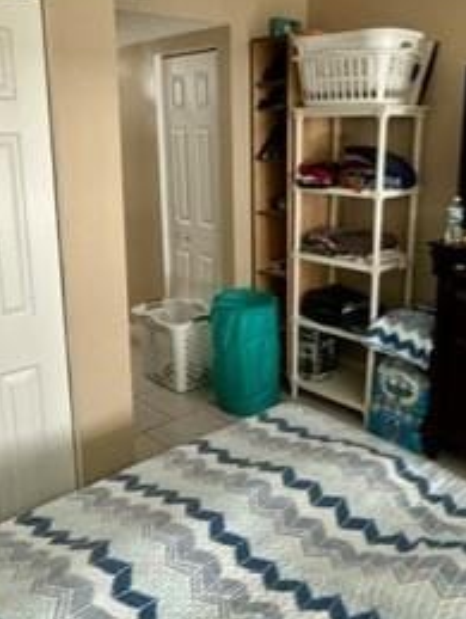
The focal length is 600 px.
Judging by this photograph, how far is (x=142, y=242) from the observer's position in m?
4.46

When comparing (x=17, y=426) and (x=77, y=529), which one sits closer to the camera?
(x=77, y=529)

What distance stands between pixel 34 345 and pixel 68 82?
2.84 ft

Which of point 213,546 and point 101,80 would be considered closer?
point 213,546

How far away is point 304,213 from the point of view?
10.9 feet

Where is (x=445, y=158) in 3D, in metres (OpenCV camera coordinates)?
(1.07, -0.77, 2.93)

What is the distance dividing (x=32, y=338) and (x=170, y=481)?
0.74 meters

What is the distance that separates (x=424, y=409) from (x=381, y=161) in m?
1.15

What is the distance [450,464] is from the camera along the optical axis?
2.75 m

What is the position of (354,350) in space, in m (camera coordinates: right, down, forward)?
(0.74, 0.23, 3.58)

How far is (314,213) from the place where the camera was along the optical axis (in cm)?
339

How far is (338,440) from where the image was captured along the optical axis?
1.75 metres

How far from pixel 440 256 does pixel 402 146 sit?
0.86 metres

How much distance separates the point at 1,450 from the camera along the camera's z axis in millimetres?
1998

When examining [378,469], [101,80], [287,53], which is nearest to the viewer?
[378,469]

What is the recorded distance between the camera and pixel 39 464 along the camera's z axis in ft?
6.89

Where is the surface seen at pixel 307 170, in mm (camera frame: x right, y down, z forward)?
(395, -742, 3091)

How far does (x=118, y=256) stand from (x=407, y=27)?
6.54 ft

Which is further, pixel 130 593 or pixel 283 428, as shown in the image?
pixel 283 428

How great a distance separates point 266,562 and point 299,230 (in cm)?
220

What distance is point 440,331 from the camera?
2582 mm

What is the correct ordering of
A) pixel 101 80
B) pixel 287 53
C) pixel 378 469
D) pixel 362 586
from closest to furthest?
1. pixel 362 586
2. pixel 378 469
3. pixel 101 80
4. pixel 287 53

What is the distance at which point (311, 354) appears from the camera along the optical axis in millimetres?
3420
